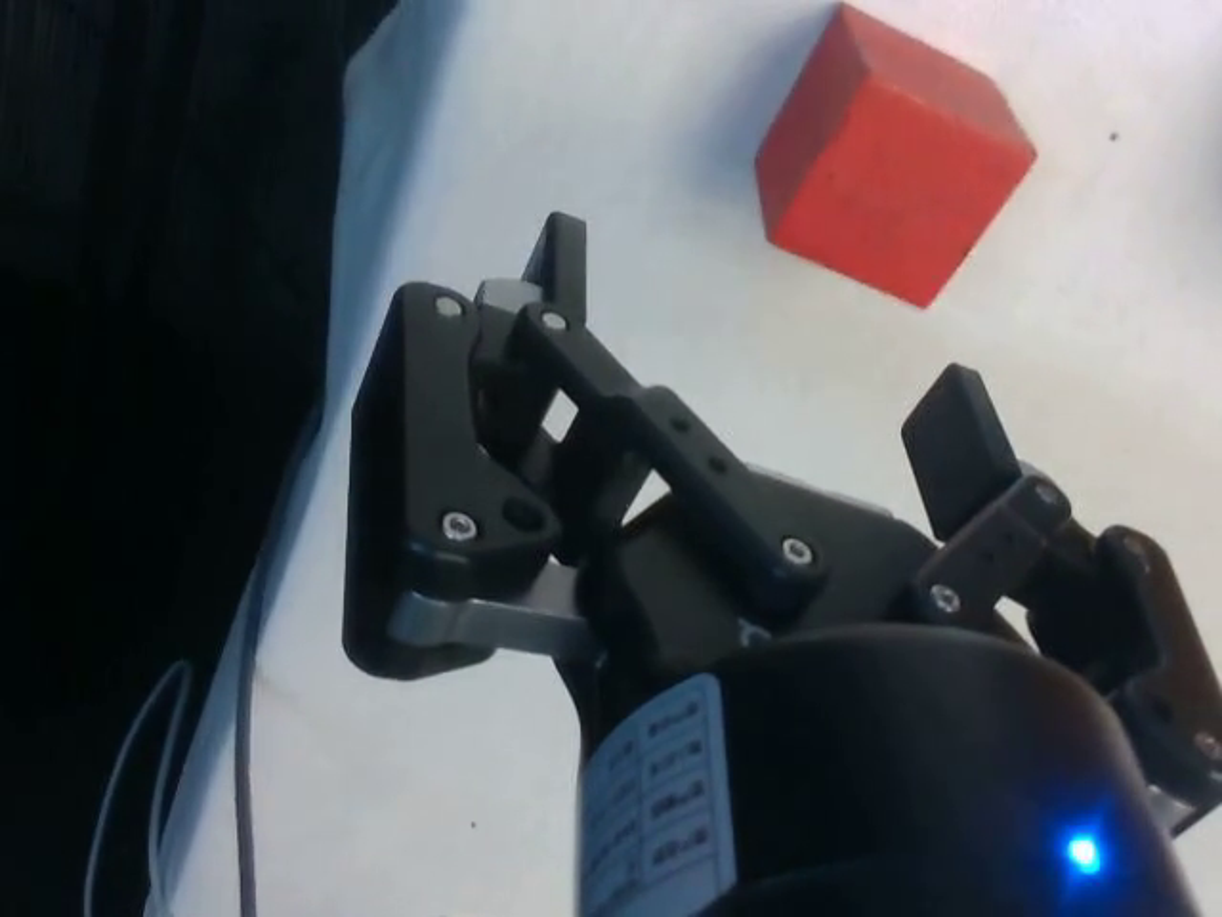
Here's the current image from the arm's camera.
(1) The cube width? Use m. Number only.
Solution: 0.067
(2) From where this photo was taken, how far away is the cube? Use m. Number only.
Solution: 0.287
